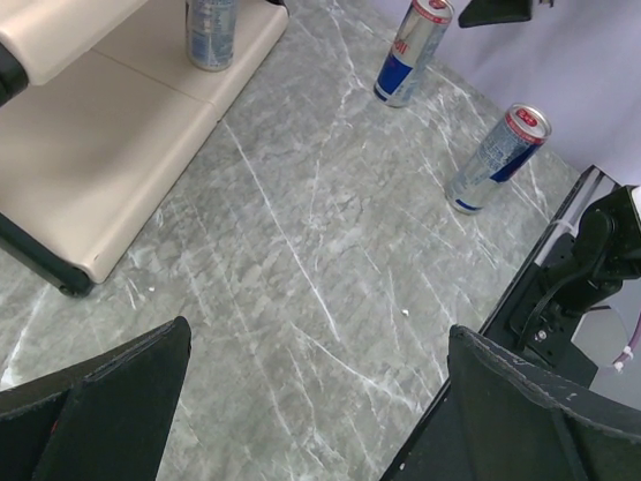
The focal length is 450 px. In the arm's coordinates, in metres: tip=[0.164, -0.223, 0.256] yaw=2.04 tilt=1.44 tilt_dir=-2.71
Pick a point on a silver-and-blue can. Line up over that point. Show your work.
Silver-and-blue can: at (210, 17)
Where the gripper would land: (228, 460)
Offset right in the picture ~ -0.087 m
Offset up in the picture ~ 0.406 m
Picture right, in the arm's axes = (cos(yaw), sin(yaw)) = (cos(2.04), sin(2.04)) = (-0.452, 0.892)
Picture up, in the arm's axes = (-sin(yaw), cos(yaw)) = (-0.892, -0.452)
Move = offset right * picture right + offset up * picture up = -0.087 * (-0.452, 0.892) + 0.406 * (-0.892, -0.452) = (-0.323, -0.261) m
Target = tip + move = (0.164, -0.223) + (-0.323, -0.261) = (-0.159, -0.484) m
Length of the move = sqrt((-0.323)**2 + (-0.261)**2) = 0.415 m
Lined up before the move (within 0.02 m)? 0.415 >= 0.02, so no
